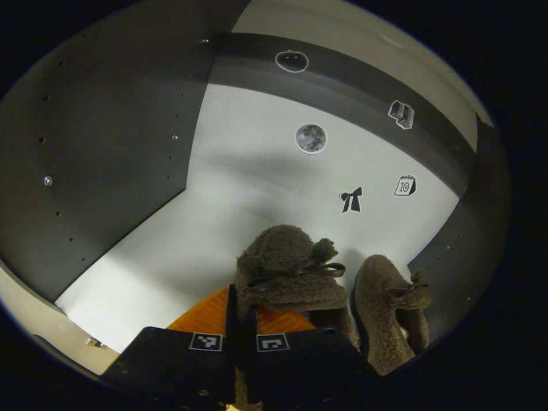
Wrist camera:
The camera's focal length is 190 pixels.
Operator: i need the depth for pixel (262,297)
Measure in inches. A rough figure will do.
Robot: 4 inches
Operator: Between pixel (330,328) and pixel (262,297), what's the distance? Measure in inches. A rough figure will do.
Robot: 2 inches
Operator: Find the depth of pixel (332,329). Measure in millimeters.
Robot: 65 millimeters
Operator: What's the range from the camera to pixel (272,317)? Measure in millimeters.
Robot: 90 millimeters
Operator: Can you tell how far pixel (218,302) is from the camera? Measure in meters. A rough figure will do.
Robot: 0.11 meters
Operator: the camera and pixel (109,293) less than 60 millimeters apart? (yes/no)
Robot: no
